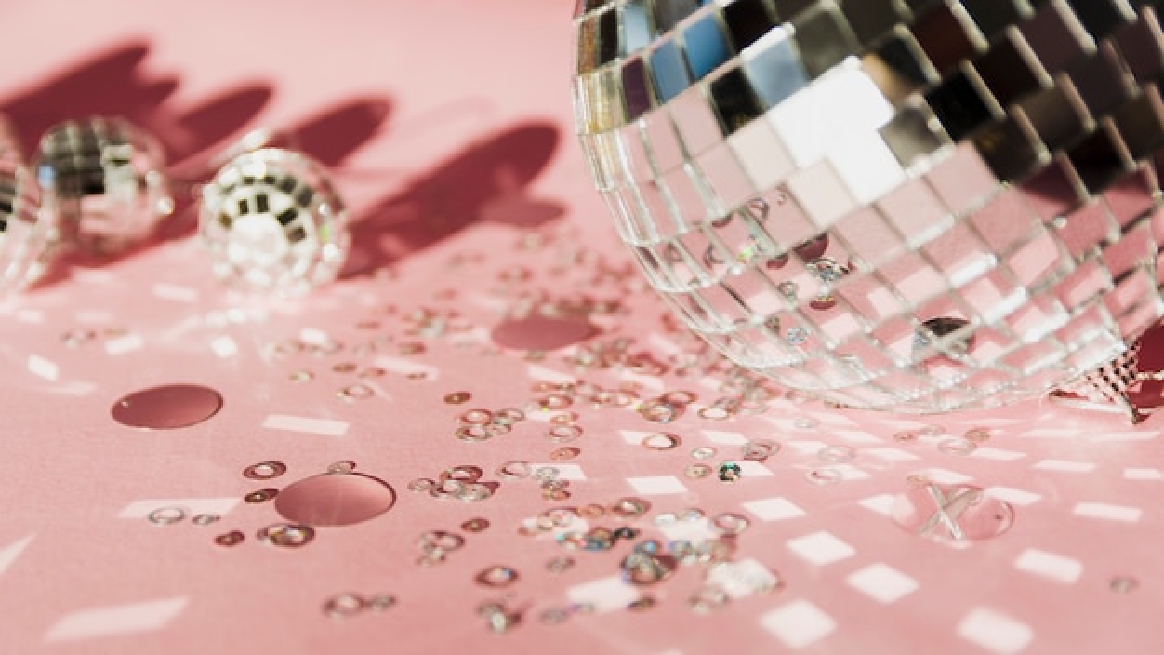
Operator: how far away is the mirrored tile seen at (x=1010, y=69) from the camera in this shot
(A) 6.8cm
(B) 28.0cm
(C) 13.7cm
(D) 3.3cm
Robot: B
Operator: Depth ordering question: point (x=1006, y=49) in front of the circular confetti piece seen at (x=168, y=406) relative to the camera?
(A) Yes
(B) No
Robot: A
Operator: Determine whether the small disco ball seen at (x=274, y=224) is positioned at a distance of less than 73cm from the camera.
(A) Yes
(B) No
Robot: A
